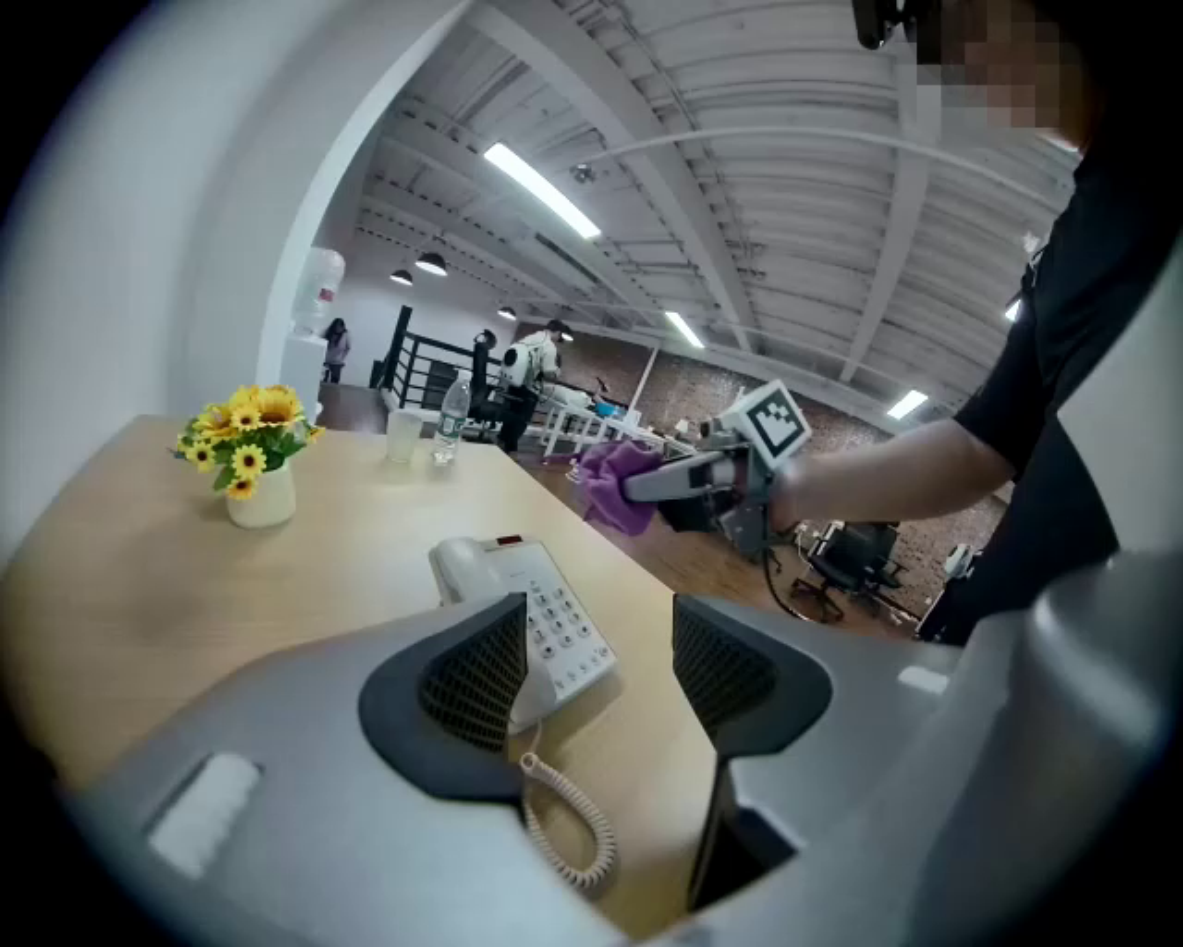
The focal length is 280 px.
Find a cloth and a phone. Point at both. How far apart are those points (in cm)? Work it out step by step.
Cloth: at (609, 491), depth ~ 24.2 cm
Phone: at (538, 622), depth ~ 28.5 cm
Offset in the image plane ~ 16.9 cm
Depth offset = 28.5 - 24.2 = 4.3 cm
Straight-line distance = sqrt(offset in the image plane**2 + depth offset**2) = sqrt(16.9**2 + 4.3**2) = 17.4 cm
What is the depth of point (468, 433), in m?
2.789
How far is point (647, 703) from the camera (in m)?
0.268
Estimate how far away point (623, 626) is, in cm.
38.5
